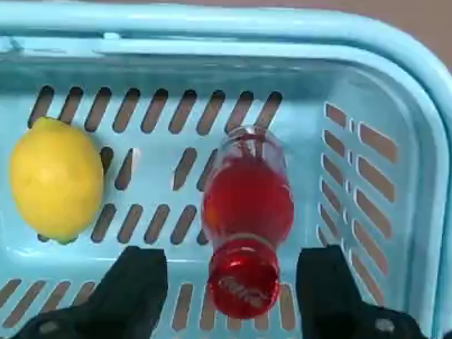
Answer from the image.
### Please report the distance between the lens and the yellow fruit at 57,180.
286 millimeters

### Along the viewing direction, how far away is the blue basket at 426,93?
162 millimeters

### What is the depth value of the red drink bottle at 243,222?
202 millimeters

### How wide does the hand have to open to take the yellow fruit at 57,180?
75 millimeters

